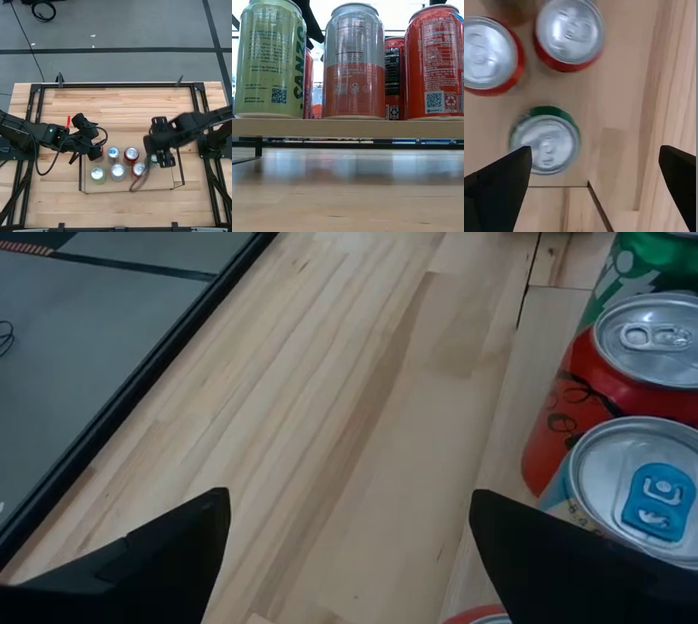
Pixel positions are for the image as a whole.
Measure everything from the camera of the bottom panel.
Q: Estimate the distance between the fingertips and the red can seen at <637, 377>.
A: 13.2 cm
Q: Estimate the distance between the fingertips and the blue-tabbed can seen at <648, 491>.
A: 9.4 cm
